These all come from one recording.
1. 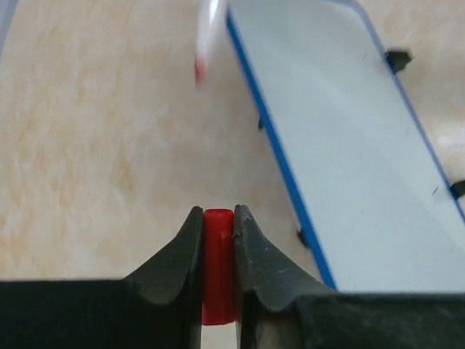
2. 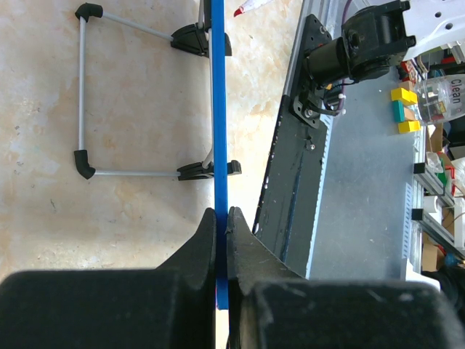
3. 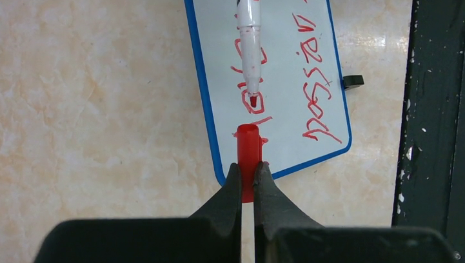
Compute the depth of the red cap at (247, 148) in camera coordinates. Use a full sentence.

From where the picture was taken, the red cap at (247, 148) is about 13.8 cm away.

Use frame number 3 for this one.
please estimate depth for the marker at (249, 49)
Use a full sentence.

The camera sees the marker at (249, 49) at a depth of 11.6 cm.

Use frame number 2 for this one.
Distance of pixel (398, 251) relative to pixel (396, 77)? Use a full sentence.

The direct distance between pixel (396, 77) and pixel (398, 251) works out to 43.7 cm.

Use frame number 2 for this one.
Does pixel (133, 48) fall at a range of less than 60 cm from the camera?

Yes

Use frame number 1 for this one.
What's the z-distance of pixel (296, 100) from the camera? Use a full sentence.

Pixel (296, 100) lies at roughly 26.6 cm from the camera.

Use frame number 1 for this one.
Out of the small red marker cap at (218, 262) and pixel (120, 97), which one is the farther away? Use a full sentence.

Out of the small red marker cap at (218, 262) and pixel (120, 97), the one further from the camera is pixel (120, 97).

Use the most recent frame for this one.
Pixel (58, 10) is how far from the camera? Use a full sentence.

Pixel (58, 10) is at a depth of 45.2 cm.

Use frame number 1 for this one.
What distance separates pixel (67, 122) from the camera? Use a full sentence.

Pixel (67, 122) sits 49.8 cm from the camera.

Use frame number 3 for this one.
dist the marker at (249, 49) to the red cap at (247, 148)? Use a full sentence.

In the real scene, the marker at (249, 49) and the red cap at (247, 148) are separated by 4.8 cm, point to point.

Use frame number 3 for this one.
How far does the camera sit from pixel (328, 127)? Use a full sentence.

In camera coordinates, pixel (328, 127) has a depth of 32.0 cm.

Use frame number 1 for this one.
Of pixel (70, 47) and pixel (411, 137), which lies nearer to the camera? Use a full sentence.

Measured from the camera, the closer of pixel (70, 47) and pixel (411, 137) is pixel (411, 137).

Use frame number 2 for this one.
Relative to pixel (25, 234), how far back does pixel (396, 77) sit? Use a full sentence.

Seen from the camera, pixel (396, 77) lies further off than pixel (25, 234) by about 57.8 cm.

